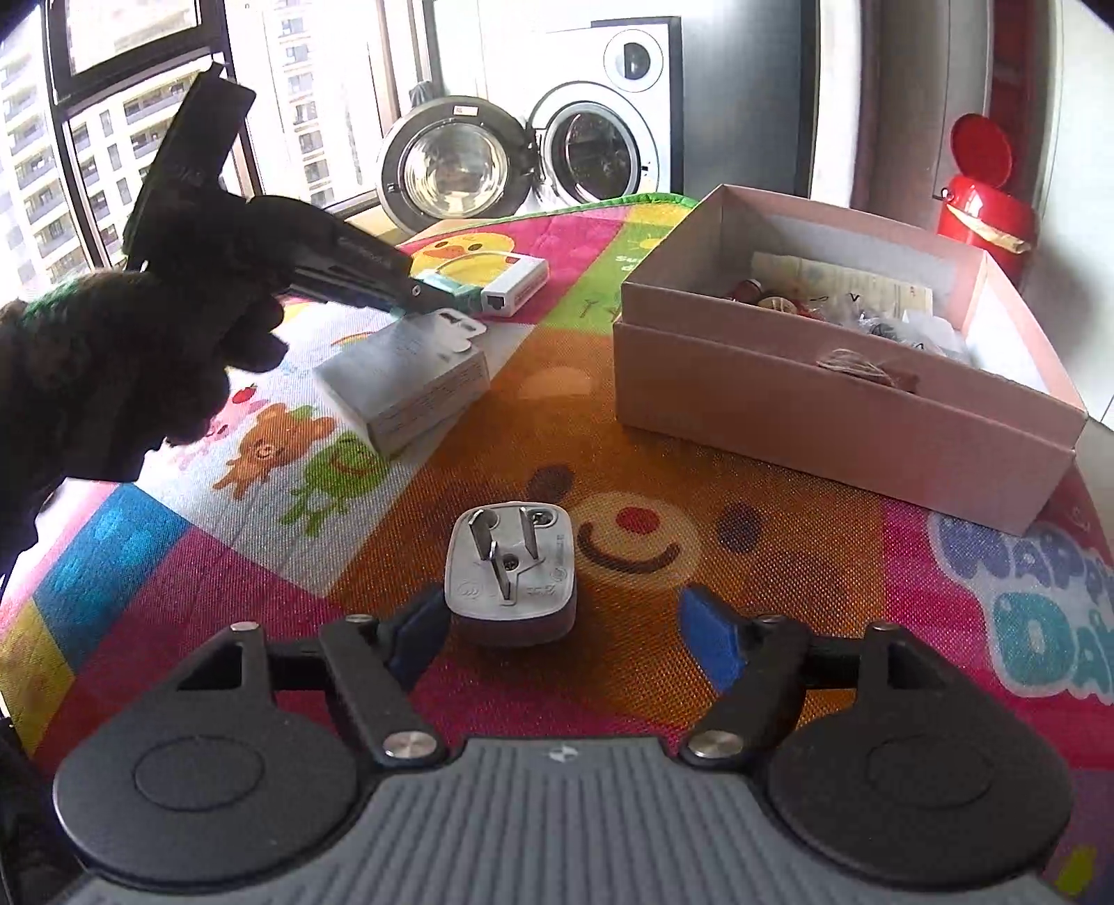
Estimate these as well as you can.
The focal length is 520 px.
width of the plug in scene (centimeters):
3.7
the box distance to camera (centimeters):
17.0
